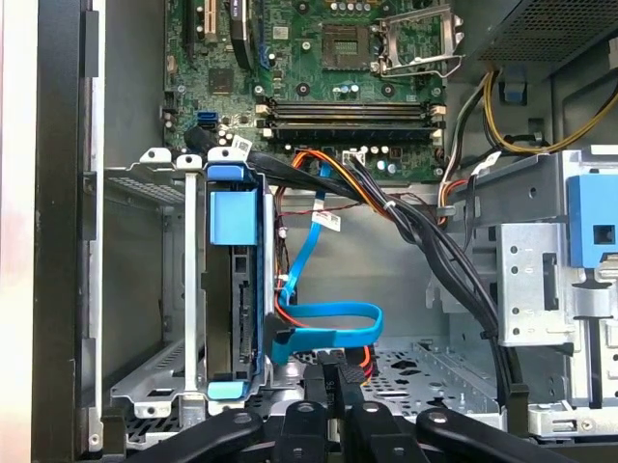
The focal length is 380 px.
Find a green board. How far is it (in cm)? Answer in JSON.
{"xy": [207, 81], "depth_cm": 33.0}
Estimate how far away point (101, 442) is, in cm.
17.1
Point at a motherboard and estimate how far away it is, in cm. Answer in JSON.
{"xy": [280, 74], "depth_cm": 33.1}
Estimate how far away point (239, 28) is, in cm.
26.4
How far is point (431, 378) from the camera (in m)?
0.263
